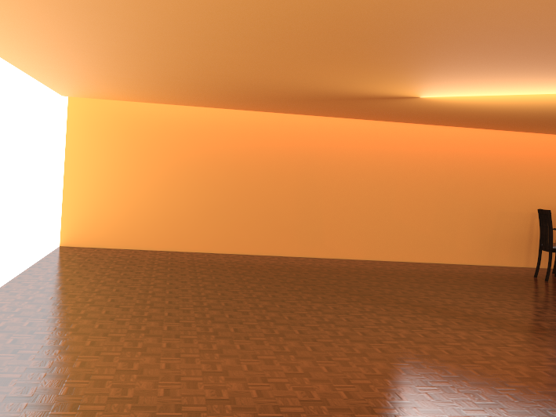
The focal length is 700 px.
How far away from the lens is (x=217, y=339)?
13.8ft

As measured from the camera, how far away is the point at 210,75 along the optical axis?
5.19 metres

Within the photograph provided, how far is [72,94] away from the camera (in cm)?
740

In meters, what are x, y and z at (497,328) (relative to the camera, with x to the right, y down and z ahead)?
(1.58, 0.87, 5.02)

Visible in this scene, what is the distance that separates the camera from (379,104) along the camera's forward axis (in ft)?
21.1

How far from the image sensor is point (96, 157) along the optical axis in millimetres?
8183

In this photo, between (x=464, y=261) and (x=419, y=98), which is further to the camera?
(x=464, y=261)

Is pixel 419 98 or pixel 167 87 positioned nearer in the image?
pixel 419 98

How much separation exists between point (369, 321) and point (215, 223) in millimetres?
3778

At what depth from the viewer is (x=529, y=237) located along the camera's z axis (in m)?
9.04

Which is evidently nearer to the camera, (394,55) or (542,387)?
(542,387)

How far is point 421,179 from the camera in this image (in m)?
8.78

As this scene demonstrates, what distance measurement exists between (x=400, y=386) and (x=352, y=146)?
5.42 meters

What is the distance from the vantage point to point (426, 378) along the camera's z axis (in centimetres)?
365

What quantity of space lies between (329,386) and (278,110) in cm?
478

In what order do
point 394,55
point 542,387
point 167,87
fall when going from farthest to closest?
point 167,87, point 394,55, point 542,387

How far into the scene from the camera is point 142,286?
584cm

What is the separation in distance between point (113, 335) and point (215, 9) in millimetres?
2084

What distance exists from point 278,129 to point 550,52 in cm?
519

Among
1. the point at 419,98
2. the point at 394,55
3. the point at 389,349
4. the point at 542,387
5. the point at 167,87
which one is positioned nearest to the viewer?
the point at 542,387

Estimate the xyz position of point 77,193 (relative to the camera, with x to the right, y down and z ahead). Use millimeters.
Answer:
(-2354, -171, 8174)

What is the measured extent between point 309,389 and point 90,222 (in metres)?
5.46

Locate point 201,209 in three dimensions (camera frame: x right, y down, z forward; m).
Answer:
(-0.93, 0.01, 8.39)
